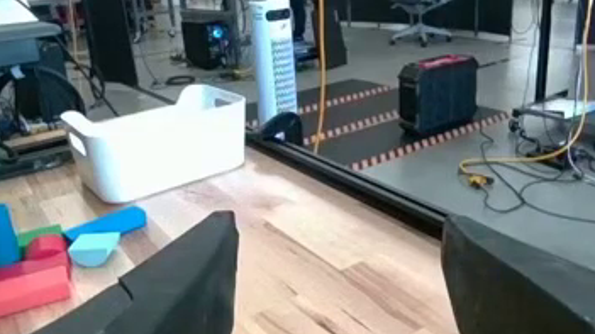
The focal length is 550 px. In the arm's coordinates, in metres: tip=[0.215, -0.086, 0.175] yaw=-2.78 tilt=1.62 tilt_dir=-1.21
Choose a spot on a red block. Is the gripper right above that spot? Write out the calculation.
Red block: pixel (2, 299)
Spot straight below the gripper: below the picture
Offset right in the picture: about -0.241 m
Offset up in the picture: about 0.260 m
Picture right, in the arm's axes = (cos(yaw), sin(yaw)) = (cos(-2.78), sin(-2.78)) = (-0.935, -0.354)
Picture up, in the arm's axes = (-sin(yaw), cos(yaw)) = (0.354, -0.935)
Move = offset right * picture right + offset up * picture up = -0.241 * (-0.935, -0.354) + 0.260 * (0.354, -0.935) = (0.317, -0.158) m
New position = tip + move = (0.215, -0.086) + (0.317, -0.158) = (0.532, -0.244) m
Distance to move = sqrt(0.317^2 + (-0.158)^2) = 0.354 m
Lined up (within 0.02 m)? 0.354 >= 0.02, so no
